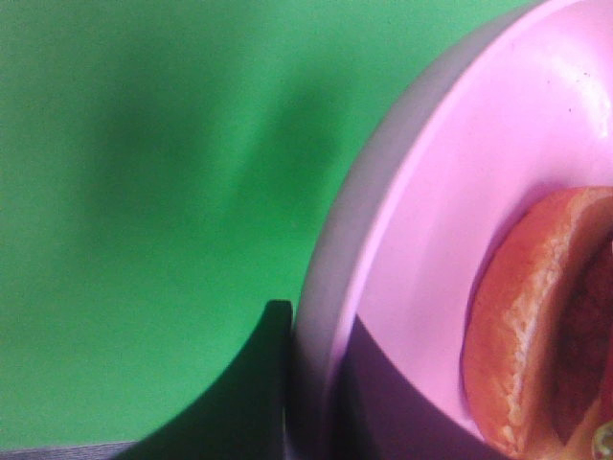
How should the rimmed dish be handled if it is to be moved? It should be gripped securely by its rim and kept level so that its contents do not spill.
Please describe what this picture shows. The picture shows a close view of a pink, rimmed dish holding reddish-orange items, resting on a green surface, with a dark, blurred shape at the bottom edge.
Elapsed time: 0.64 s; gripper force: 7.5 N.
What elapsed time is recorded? The recorded elapsed time is 0.64 s.
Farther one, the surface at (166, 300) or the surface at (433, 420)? surface at (166, 300)
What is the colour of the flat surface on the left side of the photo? Green.
